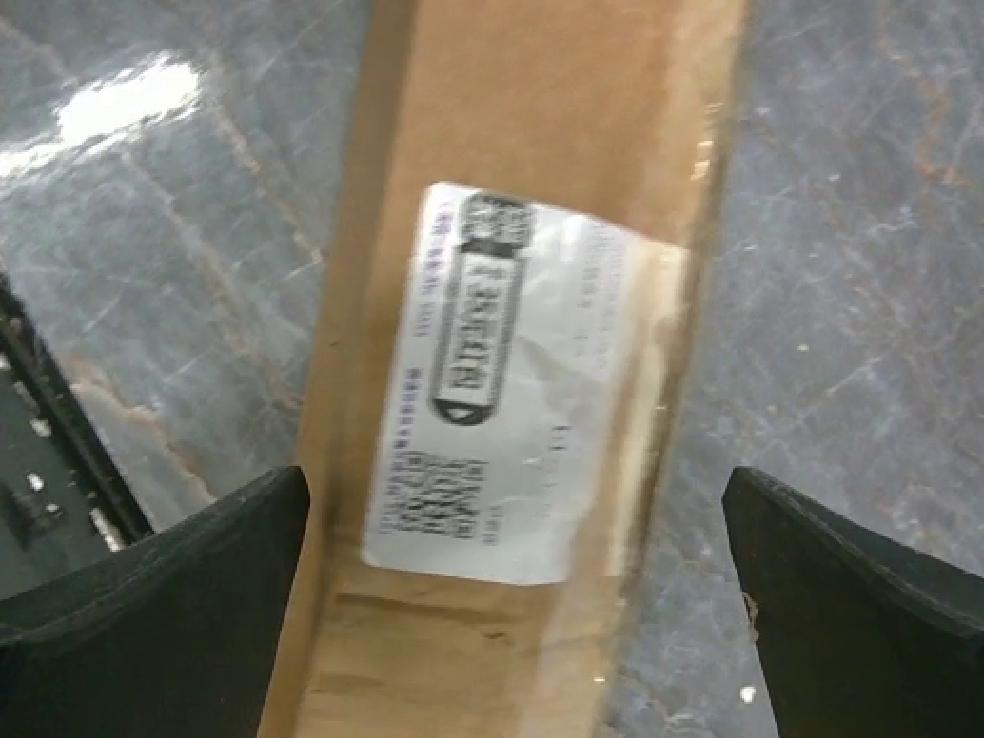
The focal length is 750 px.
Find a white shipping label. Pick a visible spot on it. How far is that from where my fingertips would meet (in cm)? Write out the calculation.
Where the fingertips would meet: at (514, 484), depth ~ 14.9 cm
White shipping label: at (509, 360), depth ~ 14.9 cm
Forward = object depth - fingertip depth = 14.9 - 14.9 = 0.0 cm
Right of the fingertips ~ -0.1 cm
Down from the fingertips ~ -2.5 cm
Total distance = sqrt(forward**2 + right**2 + down**2) = sqrt(0.0**2 + (-0.1)**2 + (-2.5)**2) = 2.5 cm
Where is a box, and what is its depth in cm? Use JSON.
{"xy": [541, 113], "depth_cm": 14.4}
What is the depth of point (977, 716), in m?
0.069
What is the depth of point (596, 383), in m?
0.157
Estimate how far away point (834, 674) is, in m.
0.100
